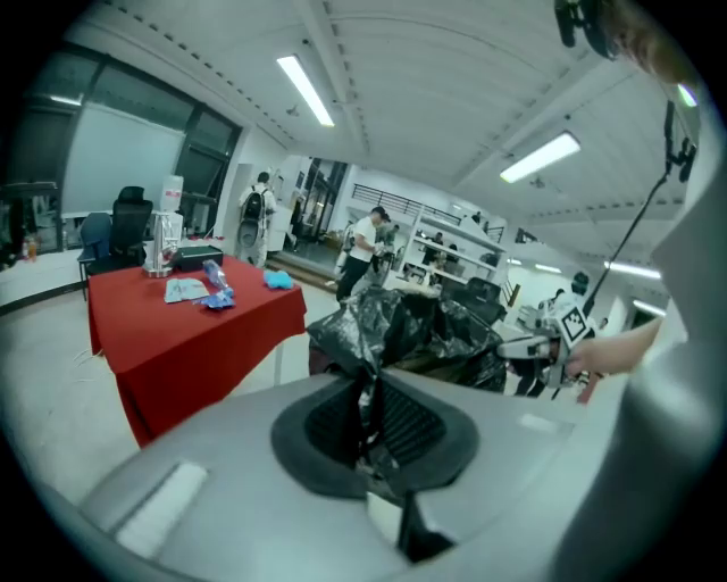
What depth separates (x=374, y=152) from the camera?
3.102 m

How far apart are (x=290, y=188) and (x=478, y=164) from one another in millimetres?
3855

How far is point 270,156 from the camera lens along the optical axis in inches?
115.85

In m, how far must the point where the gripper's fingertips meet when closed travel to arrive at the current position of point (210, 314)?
0.587

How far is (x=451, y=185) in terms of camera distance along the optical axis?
122.01 inches

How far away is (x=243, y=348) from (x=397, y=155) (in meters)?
3.906

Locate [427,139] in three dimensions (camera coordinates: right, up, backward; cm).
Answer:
(96.5, 232.4, -210.0)

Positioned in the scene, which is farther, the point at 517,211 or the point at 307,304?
the point at 517,211

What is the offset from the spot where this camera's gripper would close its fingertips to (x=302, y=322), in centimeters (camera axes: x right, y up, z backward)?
(-37.0, -14.7, -82.4)

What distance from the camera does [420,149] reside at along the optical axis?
2454 mm

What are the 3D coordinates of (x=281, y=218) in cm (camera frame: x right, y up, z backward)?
(-189.8, 153.4, -345.1)

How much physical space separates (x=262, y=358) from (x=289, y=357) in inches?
31.03

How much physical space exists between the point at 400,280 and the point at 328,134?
3.261 metres

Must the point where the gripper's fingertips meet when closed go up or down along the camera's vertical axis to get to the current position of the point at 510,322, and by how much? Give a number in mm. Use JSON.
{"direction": "down", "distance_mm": 511}

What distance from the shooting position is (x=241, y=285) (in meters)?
0.662

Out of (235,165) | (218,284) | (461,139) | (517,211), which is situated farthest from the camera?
(517,211)

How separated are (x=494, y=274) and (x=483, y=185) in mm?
1894

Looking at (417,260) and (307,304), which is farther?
(417,260)

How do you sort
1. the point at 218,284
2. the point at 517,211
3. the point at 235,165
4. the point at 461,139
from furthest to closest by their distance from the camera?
the point at 517,211, the point at 235,165, the point at 461,139, the point at 218,284

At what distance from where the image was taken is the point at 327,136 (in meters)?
2.823

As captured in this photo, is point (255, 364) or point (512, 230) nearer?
point (255, 364)

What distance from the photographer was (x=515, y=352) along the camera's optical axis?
0.795 feet

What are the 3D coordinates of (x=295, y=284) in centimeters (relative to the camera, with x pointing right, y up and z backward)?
(-37.9, 1.4, -88.5)

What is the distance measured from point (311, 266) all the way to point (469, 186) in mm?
3880

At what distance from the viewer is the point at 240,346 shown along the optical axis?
1.668ft

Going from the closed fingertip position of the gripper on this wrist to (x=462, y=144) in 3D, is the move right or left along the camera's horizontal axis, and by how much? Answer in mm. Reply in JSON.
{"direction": "right", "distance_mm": 1425}

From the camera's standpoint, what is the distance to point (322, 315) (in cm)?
230.7
